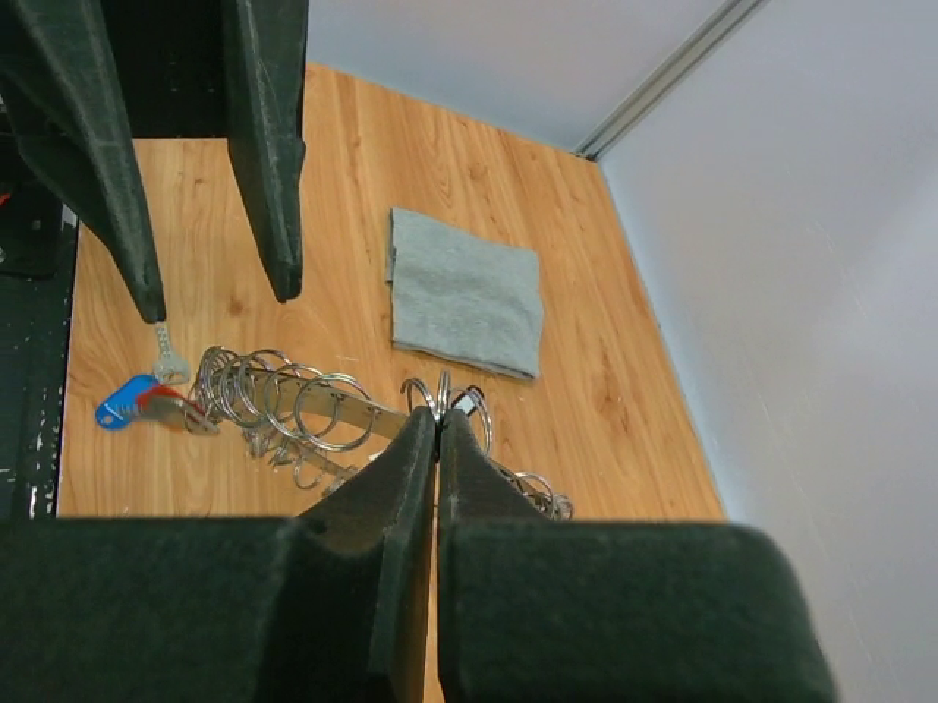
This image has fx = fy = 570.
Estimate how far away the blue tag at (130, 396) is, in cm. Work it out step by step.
Physical size ≈ 4.6 cm
Endpoints: (101, 426), (151, 377)
Size in pixels = sqrt((151 - 101)^2 + (426 - 377)^2) = 70 px
Distance from the camera = focal length * physical size / size in pixels = 570 * 4.6 / 70 = 37.5 cm
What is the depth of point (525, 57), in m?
0.797
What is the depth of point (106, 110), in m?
0.116
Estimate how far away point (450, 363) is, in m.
0.583
